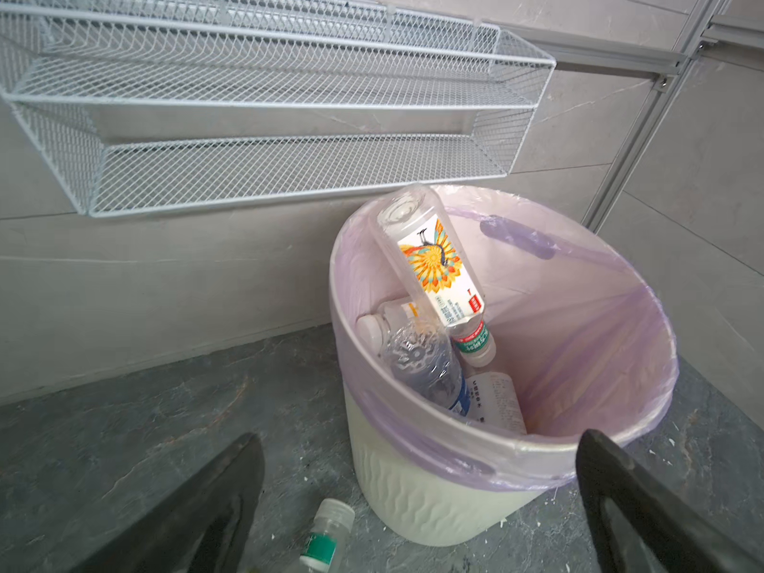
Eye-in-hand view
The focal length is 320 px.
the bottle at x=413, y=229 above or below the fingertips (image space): above
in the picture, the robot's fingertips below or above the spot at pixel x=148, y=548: above
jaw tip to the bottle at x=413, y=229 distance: 177 mm
